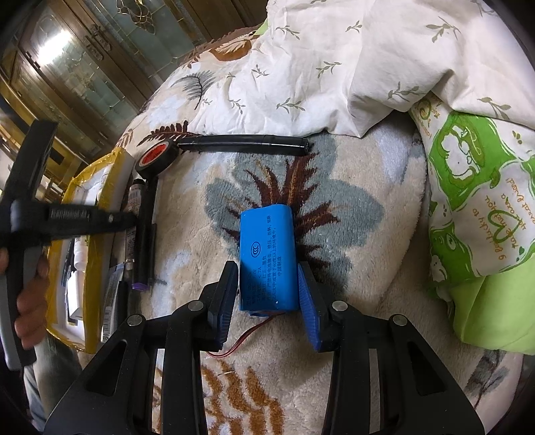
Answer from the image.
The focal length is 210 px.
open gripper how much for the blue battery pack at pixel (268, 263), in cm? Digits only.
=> 3.2
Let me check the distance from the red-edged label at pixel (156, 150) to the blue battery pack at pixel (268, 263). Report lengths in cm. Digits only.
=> 20.4
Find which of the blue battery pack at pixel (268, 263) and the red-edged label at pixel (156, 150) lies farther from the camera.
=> red-edged label
